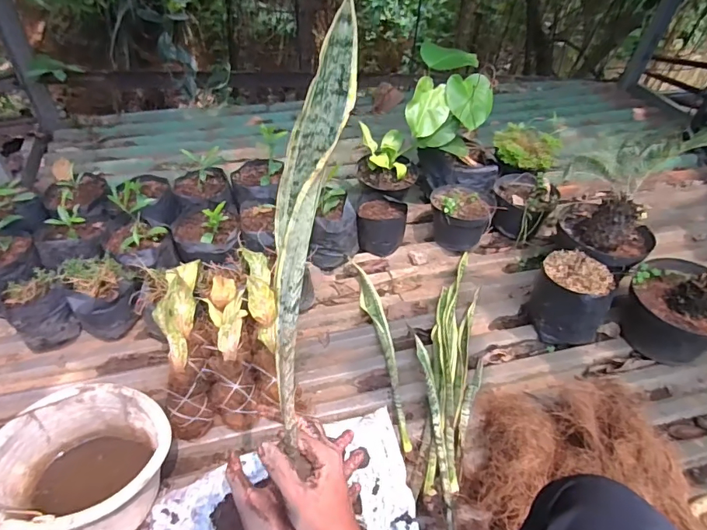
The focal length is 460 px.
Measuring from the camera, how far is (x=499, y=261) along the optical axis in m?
1.214

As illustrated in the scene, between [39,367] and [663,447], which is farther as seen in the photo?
[39,367]

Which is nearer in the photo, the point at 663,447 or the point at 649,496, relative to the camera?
the point at 649,496

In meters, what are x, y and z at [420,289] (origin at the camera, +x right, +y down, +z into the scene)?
(0.167, 0.061, 1.153)

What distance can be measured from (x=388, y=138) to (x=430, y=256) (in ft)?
1.117

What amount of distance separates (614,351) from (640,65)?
1573 mm

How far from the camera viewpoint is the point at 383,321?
3.464 ft

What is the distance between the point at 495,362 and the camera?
3.352 feet

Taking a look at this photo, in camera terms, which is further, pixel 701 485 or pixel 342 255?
pixel 342 255

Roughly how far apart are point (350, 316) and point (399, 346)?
140 mm

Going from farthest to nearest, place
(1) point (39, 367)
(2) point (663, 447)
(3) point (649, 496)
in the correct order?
1. (1) point (39, 367)
2. (2) point (663, 447)
3. (3) point (649, 496)

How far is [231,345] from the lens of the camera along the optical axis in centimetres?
87.0

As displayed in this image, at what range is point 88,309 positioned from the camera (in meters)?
0.973

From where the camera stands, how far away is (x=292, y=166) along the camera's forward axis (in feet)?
1.041

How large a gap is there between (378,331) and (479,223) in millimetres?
392

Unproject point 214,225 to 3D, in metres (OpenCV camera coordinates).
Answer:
(-0.331, -0.093, 1.099)

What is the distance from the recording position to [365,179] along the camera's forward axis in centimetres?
128.2

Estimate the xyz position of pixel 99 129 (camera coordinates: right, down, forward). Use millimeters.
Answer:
(-875, -468, 1596)

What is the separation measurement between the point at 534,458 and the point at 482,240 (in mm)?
669

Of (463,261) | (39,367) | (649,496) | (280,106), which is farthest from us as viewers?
(280,106)

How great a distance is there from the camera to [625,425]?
0.820 metres

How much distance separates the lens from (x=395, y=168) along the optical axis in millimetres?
1283

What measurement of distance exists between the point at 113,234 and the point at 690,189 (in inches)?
69.29
